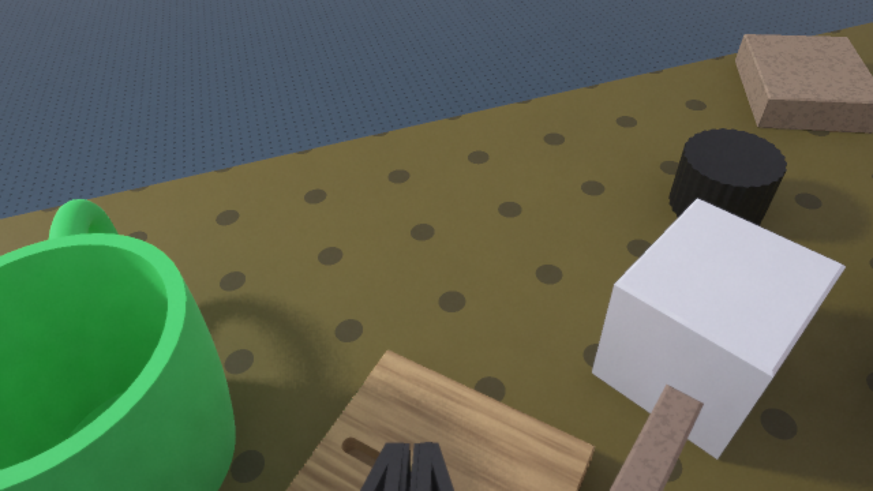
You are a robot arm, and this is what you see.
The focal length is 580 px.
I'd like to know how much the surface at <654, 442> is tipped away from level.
~0 deg
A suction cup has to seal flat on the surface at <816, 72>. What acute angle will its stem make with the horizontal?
~90 deg
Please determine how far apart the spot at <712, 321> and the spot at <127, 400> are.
~5.6 inches
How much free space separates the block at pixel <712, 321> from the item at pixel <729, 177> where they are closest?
~1.5 inches
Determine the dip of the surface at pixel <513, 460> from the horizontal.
~0 deg
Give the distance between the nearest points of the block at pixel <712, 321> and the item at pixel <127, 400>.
~4.4 inches
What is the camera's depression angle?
~46 deg
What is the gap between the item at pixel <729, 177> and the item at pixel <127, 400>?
~7.3 inches
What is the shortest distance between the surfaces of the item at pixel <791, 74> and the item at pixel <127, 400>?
~10.4 inches
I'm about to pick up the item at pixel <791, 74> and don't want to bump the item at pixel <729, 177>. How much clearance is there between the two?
~1.8 inches
